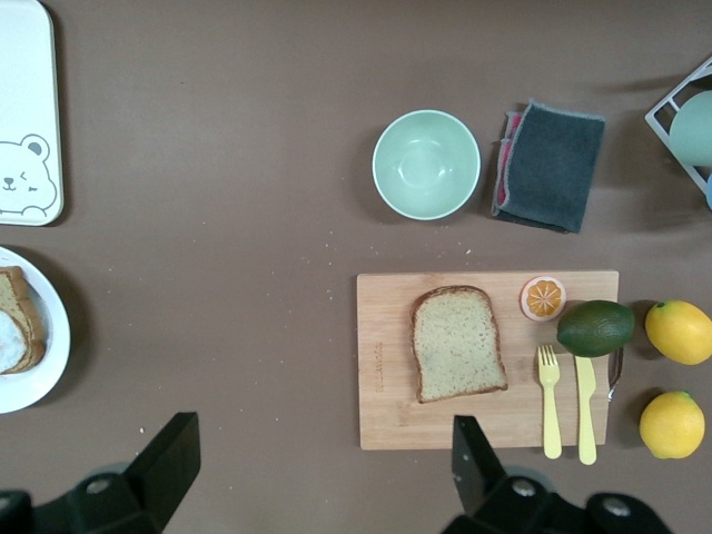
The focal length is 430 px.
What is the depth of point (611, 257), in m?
0.55
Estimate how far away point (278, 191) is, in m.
0.54
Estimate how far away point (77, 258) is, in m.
0.55
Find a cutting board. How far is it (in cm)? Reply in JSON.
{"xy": [396, 422], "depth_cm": 57.0}
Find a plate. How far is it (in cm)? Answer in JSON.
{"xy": [23, 388], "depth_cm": 56.2}
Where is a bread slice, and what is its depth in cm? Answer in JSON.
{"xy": [453, 334], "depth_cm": 52.5}
